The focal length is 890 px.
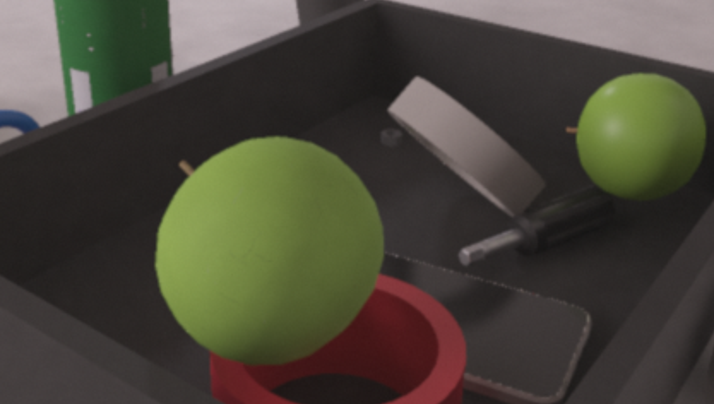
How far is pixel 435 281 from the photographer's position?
1.458 feet

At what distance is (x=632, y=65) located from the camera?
549 mm

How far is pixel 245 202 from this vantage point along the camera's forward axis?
0.282 metres

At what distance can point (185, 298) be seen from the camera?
290 millimetres

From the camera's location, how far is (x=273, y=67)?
1.834 ft

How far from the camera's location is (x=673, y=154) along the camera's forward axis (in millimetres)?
468

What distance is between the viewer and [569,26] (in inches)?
33.18
